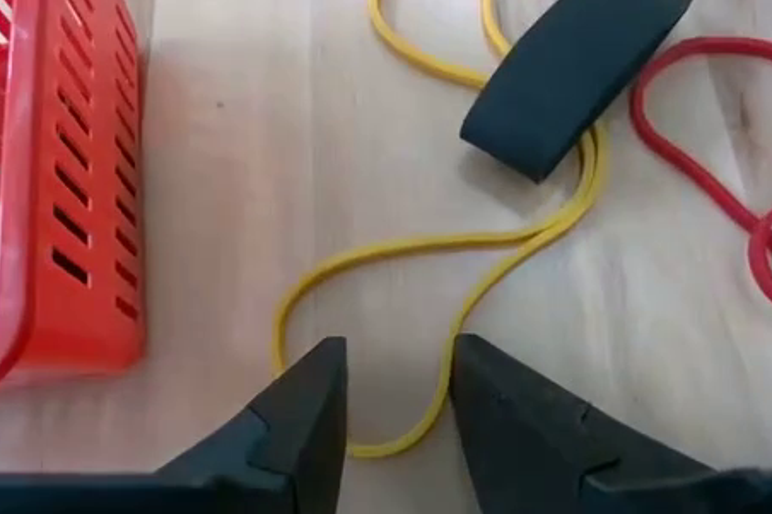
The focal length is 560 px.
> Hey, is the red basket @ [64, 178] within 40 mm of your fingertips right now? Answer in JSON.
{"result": false}
